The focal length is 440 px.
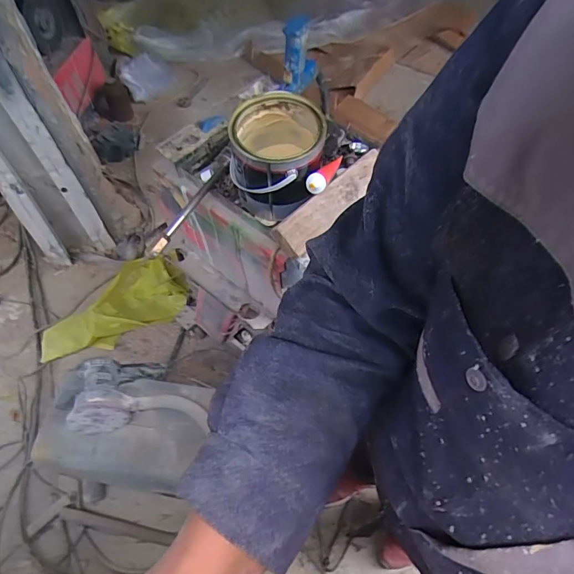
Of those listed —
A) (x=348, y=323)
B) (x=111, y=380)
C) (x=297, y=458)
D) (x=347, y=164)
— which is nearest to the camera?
(x=297, y=458)

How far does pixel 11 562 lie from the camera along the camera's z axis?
4.246ft

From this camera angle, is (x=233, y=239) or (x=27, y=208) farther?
(x=27, y=208)

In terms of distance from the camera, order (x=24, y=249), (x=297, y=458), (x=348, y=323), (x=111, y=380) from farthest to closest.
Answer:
(x=24, y=249)
(x=111, y=380)
(x=348, y=323)
(x=297, y=458)

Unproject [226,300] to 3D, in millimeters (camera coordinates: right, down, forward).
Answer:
(-146, 33, 1057)

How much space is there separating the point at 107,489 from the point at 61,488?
0.528ft

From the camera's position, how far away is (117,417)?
1076mm

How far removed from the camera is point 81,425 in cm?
106.5

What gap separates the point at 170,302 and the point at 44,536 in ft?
2.732

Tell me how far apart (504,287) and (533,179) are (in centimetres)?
6.0

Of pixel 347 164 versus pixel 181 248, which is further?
pixel 181 248

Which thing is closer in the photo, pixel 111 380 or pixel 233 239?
pixel 233 239

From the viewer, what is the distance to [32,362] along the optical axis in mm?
1632

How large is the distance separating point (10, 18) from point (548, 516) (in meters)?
1.858

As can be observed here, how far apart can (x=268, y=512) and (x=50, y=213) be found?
176.6cm

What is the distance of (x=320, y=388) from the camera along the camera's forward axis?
0.317 metres

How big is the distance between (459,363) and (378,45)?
9.095ft

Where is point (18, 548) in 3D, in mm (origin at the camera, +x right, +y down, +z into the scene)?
(-805, 783, 1311)

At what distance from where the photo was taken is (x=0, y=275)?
1871 mm

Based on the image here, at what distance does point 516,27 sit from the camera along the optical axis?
22.0cm

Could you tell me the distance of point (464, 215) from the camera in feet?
0.742

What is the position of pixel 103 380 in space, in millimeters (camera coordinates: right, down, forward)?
(-467, 239, 1115)

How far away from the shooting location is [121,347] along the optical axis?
1.667 meters
